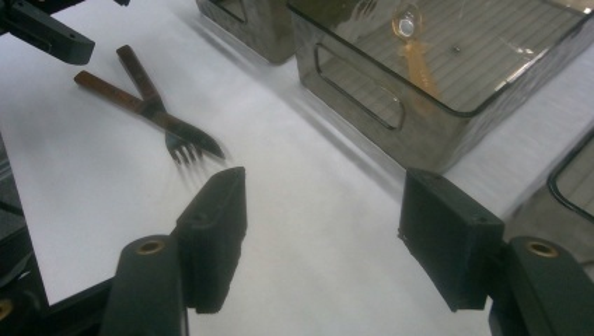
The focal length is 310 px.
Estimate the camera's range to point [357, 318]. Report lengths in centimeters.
About 17.9 centimeters.
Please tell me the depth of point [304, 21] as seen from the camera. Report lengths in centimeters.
About 21.1 centimeters.
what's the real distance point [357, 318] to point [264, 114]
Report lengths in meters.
About 0.176 meters.
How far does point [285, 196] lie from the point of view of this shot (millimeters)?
About 225 millimeters.
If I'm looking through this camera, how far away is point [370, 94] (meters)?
About 0.262 meters.
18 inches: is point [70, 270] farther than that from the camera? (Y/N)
N.
